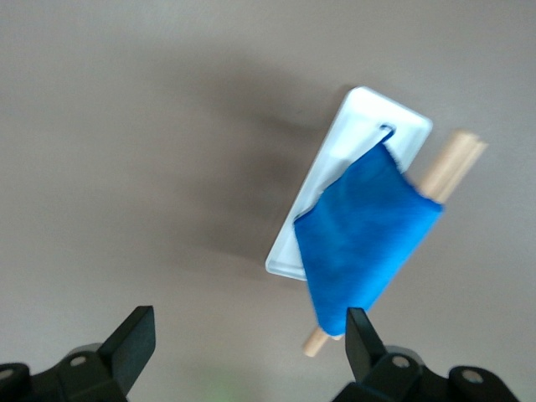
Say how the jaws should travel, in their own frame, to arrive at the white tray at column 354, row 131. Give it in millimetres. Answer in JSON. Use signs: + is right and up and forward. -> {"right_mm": 101, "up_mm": 124, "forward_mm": 200}
